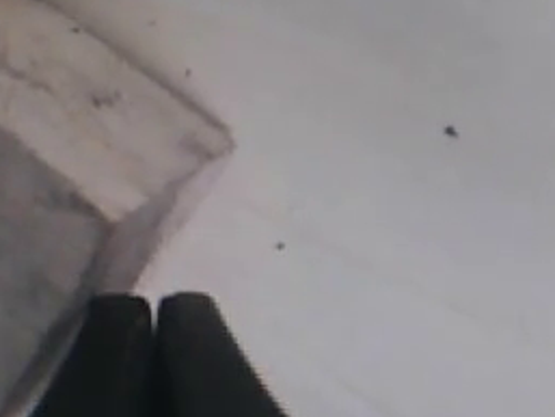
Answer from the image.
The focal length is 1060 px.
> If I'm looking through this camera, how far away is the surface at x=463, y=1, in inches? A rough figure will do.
5 in
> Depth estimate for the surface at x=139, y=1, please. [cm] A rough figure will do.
14 cm
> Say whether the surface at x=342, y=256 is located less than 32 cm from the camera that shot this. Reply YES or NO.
YES
